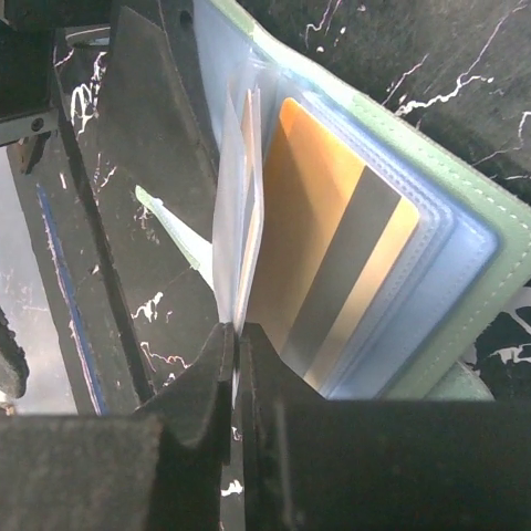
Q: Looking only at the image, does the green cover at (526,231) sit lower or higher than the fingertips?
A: higher
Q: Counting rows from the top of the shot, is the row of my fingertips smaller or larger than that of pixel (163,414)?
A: smaller
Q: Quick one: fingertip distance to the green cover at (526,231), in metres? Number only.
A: 0.084
